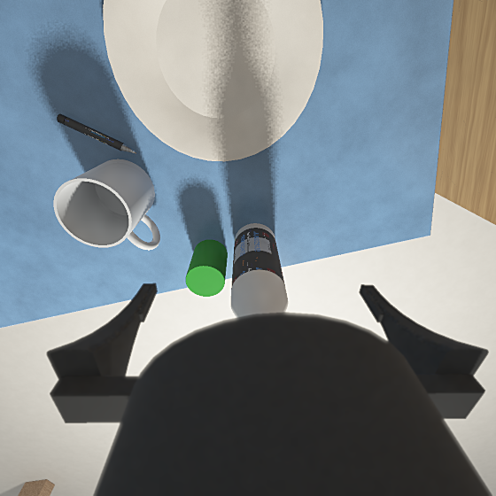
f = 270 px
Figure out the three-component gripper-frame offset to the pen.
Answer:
To get to the pen: 184 mm left, 41 mm up and 252 mm forward.
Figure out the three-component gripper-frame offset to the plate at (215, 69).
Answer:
To get to the plate: 35 mm left, 106 mm up and 255 mm forward.
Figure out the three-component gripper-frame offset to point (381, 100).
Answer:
To get to point (381, 100): 158 mm right, 76 mm up and 257 mm forward.
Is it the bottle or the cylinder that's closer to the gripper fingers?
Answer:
The bottle, it's closer.
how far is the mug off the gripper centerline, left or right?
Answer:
Probably 196 mm left.
